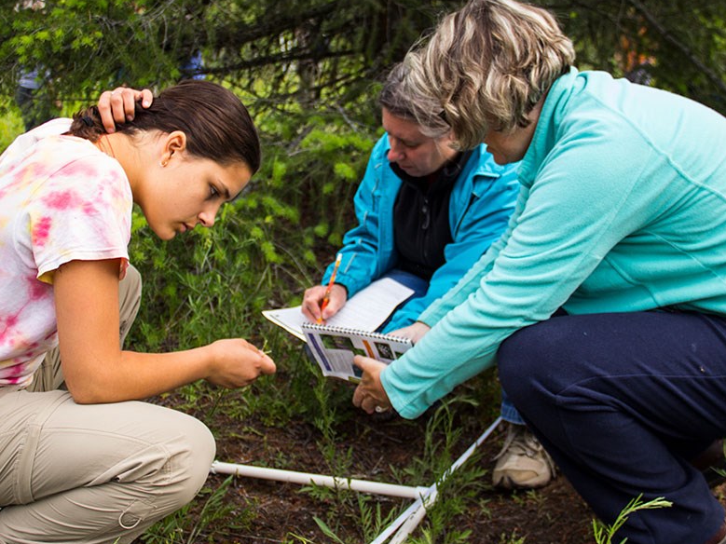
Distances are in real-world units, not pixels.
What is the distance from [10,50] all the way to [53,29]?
29 cm

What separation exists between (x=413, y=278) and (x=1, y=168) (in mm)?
1596

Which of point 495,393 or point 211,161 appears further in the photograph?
point 495,393

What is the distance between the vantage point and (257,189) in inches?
144

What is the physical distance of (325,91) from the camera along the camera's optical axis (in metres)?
4.19

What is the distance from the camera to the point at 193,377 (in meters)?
1.80

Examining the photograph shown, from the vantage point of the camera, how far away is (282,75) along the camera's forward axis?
414 cm

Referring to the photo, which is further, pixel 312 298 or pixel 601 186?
pixel 312 298

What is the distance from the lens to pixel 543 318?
6.39 feet

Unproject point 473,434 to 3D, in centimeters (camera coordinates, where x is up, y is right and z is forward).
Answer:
(-58, 39, 285)

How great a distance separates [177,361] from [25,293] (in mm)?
342

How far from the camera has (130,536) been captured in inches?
69.7

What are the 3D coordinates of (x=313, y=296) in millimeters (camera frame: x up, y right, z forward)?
(-85, -170, 2778)

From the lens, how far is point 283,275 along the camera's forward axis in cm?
382

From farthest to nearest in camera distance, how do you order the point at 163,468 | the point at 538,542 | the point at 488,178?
1. the point at 488,178
2. the point at 538,542
3. the point at 163,468

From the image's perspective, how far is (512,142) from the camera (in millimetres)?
2049

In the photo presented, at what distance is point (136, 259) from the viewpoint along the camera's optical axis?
3.09 m

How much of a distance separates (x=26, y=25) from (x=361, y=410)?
71.6 inches

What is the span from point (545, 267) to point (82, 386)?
1044mm

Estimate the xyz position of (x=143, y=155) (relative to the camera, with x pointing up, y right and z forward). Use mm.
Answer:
(256, -479, 1765)

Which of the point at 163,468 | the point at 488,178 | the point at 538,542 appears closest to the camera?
the point at 163,468

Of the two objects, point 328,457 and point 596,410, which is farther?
point 328,457

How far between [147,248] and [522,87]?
183cm
